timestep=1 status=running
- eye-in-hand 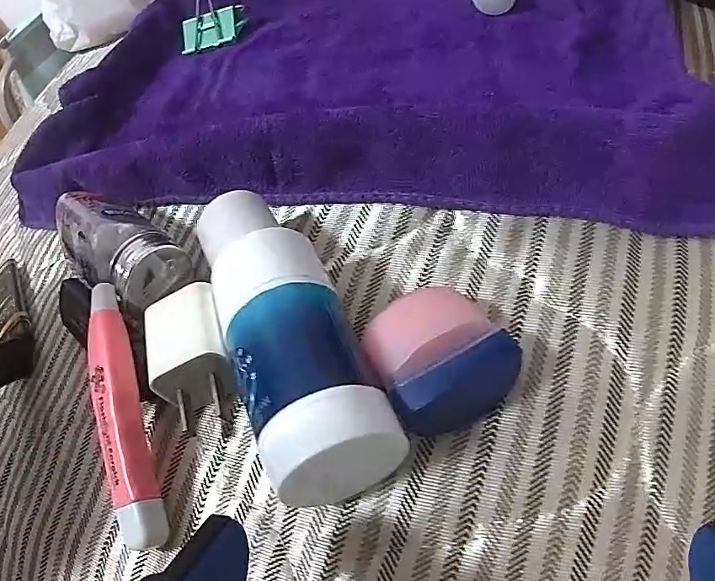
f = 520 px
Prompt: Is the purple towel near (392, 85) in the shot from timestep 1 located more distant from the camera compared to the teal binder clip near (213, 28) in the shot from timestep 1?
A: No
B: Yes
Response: A

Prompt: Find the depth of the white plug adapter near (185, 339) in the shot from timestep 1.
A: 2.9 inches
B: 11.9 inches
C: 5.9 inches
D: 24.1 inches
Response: C

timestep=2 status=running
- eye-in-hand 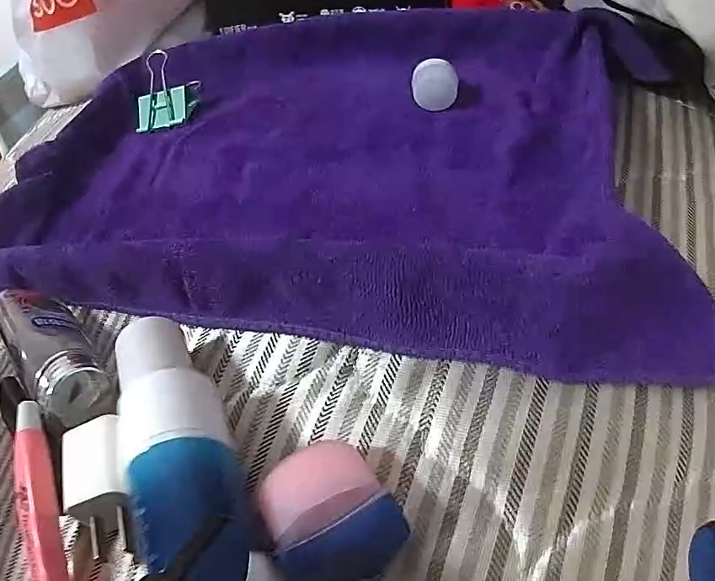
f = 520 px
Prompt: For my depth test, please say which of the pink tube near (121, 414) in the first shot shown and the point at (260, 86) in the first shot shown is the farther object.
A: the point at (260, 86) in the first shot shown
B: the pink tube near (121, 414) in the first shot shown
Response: A

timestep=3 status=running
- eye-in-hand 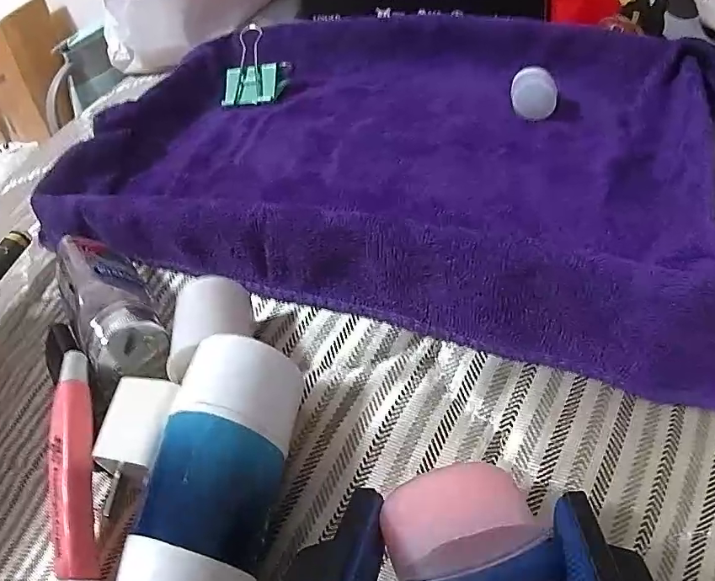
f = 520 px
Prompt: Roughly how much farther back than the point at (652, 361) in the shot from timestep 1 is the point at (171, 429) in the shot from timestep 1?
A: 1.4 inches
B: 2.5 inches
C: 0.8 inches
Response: A

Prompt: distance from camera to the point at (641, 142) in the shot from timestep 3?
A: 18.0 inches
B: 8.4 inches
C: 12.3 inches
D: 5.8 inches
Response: B

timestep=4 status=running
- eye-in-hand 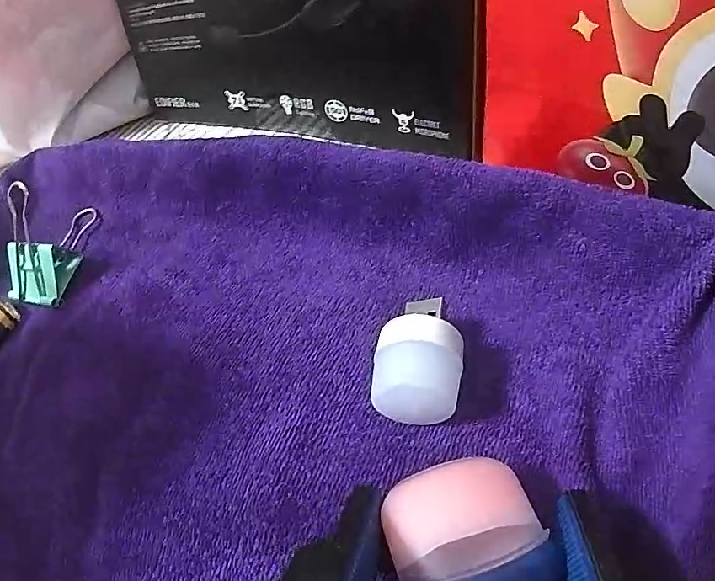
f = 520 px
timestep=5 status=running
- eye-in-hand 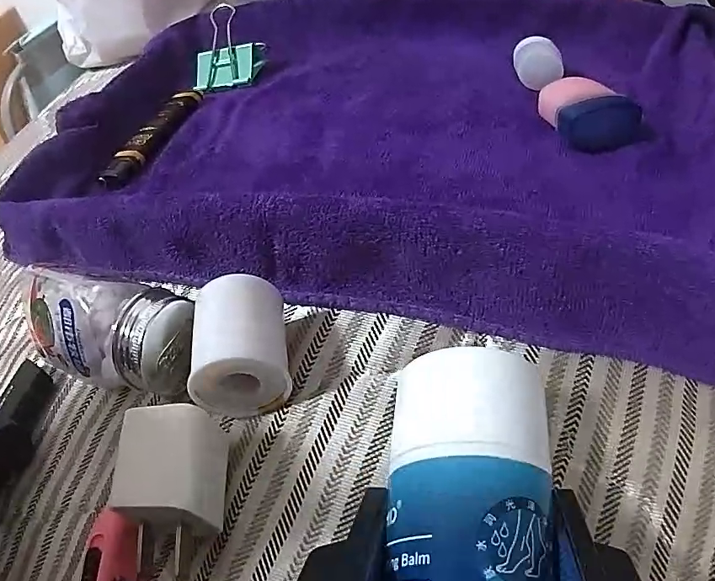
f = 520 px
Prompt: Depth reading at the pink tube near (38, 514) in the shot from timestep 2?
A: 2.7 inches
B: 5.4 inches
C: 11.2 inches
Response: B

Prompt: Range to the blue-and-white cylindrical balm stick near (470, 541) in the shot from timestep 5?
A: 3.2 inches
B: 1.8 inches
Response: A

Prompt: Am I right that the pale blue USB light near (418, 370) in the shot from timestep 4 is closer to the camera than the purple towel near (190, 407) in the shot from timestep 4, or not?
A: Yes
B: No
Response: A

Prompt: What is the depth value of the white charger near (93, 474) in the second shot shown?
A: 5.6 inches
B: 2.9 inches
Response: A

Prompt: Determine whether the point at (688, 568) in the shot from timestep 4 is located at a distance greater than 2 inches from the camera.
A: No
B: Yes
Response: B

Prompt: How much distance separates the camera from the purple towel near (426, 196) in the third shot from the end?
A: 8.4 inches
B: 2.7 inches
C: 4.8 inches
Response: A

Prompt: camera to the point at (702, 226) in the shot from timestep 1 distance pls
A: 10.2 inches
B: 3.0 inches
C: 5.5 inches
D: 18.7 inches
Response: C

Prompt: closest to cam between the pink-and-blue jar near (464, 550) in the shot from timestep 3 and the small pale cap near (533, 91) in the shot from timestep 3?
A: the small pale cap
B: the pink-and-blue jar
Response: B

